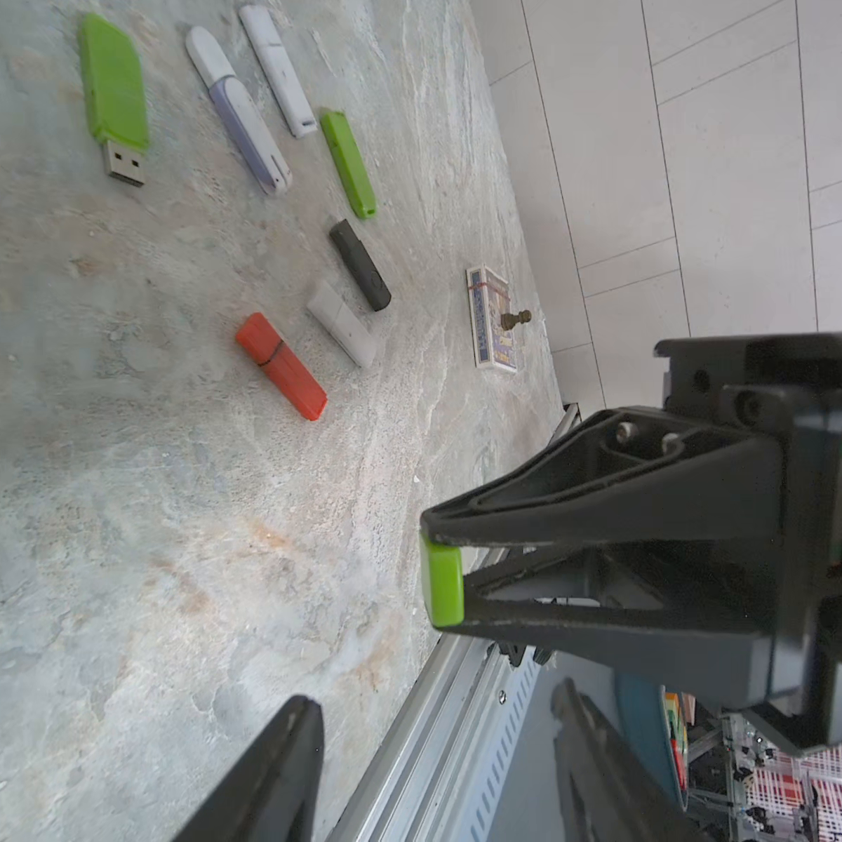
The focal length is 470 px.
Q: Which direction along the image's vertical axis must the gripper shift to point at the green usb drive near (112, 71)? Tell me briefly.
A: Direction: up.
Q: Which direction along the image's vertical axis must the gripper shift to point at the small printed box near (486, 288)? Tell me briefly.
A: Direction: up.
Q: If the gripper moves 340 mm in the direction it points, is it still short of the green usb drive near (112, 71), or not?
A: No
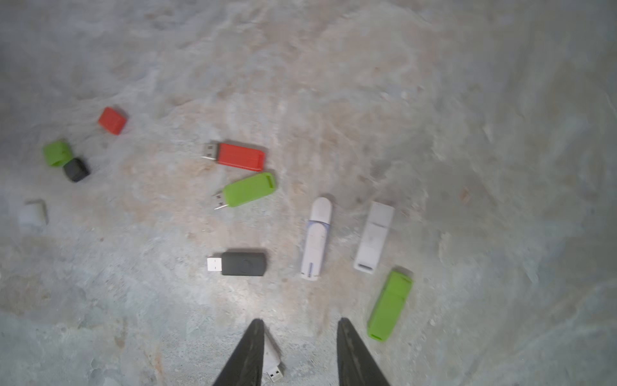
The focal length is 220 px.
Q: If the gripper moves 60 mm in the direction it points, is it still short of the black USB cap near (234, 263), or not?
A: Yes
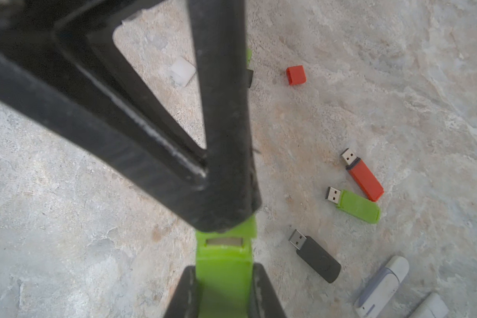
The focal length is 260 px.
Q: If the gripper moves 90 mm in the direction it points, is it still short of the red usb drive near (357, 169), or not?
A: Yes
